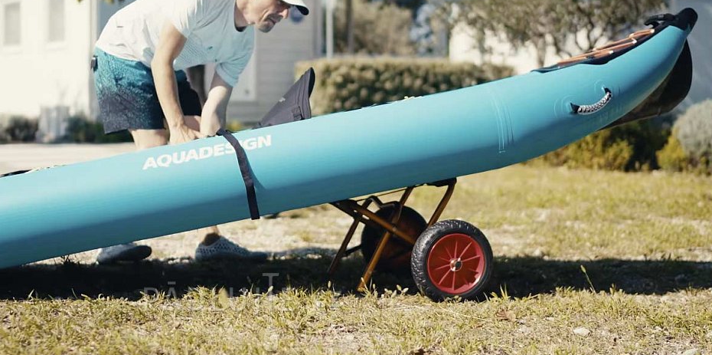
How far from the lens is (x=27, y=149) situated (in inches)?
564

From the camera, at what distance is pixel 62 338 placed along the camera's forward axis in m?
3.71

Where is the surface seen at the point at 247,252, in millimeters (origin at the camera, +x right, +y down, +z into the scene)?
(-733, 507, 5864)

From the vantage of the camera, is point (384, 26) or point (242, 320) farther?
point (384, 26)

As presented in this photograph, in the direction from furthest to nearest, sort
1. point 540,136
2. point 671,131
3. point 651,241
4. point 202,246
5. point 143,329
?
point 671,131 → point 651,241 → point 202,246 → point 540,136 → point 143,329

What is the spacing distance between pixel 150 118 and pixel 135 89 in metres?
0.19

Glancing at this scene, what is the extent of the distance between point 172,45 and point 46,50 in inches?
591

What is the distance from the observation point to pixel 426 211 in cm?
838

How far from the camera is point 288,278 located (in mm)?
5107

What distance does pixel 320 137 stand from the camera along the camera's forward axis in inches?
175

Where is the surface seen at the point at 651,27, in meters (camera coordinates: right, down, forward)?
(2.00, -1.02, 6.10)

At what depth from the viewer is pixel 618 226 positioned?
7.59m

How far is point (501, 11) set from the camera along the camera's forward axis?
14901 millimetres

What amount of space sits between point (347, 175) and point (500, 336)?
43.0 inches

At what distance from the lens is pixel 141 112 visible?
5.10 metres

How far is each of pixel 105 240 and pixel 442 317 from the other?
1.72m

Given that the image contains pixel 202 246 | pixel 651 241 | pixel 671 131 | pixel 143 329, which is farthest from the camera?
pixel 671 131

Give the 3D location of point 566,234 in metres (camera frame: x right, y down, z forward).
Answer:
(1.68, 0.45, 7.16)

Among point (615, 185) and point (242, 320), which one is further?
point (615, 185)

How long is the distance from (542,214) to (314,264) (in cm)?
331

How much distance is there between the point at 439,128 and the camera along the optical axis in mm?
4591

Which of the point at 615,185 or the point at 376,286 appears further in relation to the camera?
the point at 615,185

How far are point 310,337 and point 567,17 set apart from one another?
11.4m
